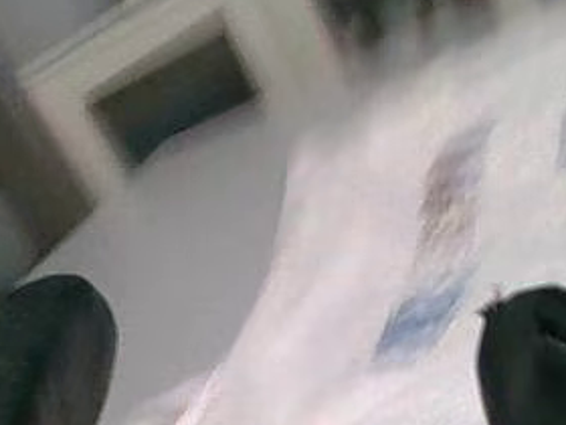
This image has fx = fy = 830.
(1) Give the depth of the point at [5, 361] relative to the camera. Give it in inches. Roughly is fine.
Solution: 3
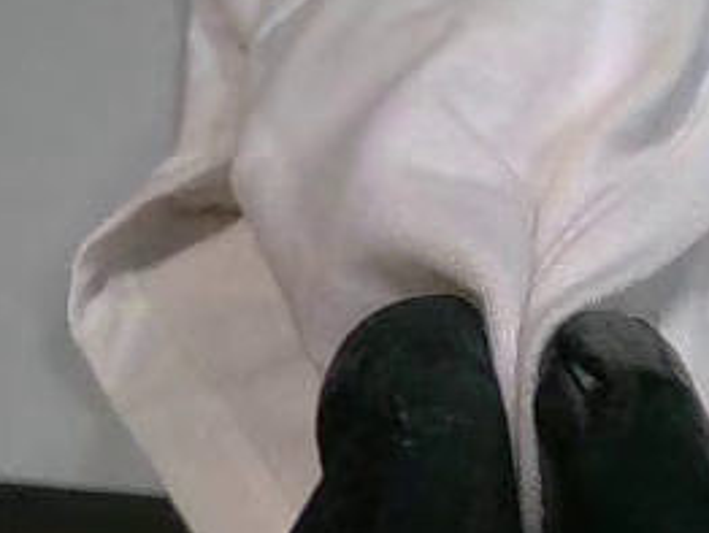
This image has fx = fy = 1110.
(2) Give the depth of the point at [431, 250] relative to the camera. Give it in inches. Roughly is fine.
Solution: 4
